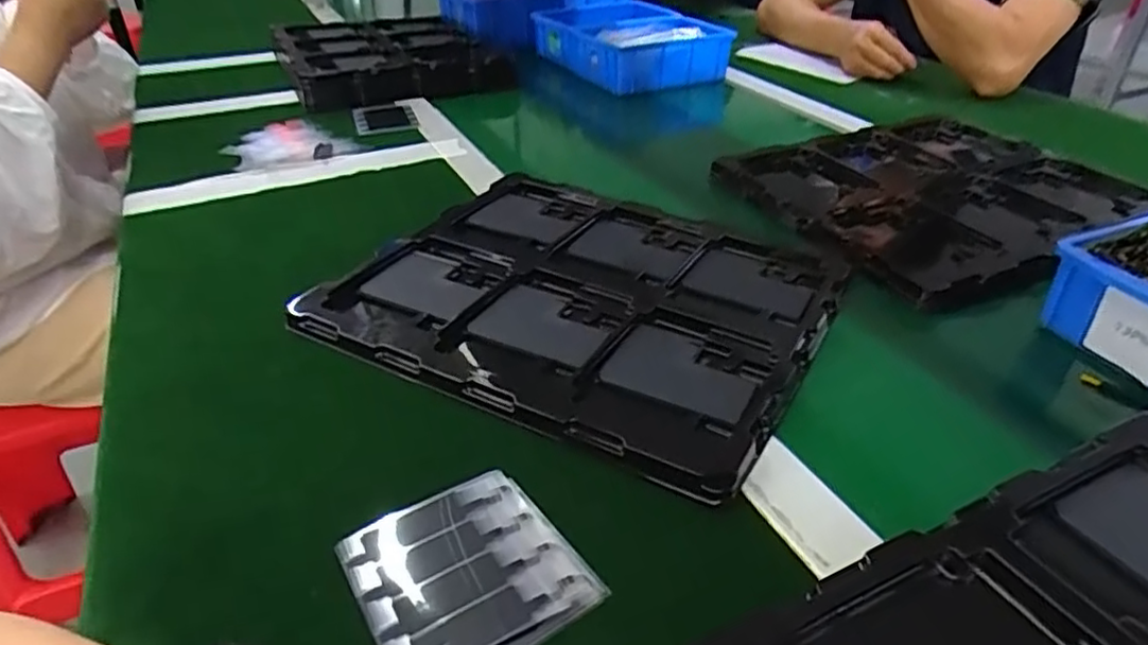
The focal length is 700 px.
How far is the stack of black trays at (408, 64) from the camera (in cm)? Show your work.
Opposite edges: (286, 70), (507, 56)
Physical size ≈ 30.1 cm
Apparent size = sqrt((507 - 286)^2 + (70 - 56)^2) = 221 px
Depth = focal length * physical size / apparent size = 700 * 30.1 / 221 = 95.3 cm
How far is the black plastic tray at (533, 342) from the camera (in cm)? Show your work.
Opposite edges: (314, 286), (752, 470)
Physical size ≈ 34.7 cm
Apparent size = sqrt((752 - 314)^2 + (470 - 286)^2) = 475 px
Depth = focal length * physical size / apparent size = 700 * 34.7 / 475 = 51.1 cm
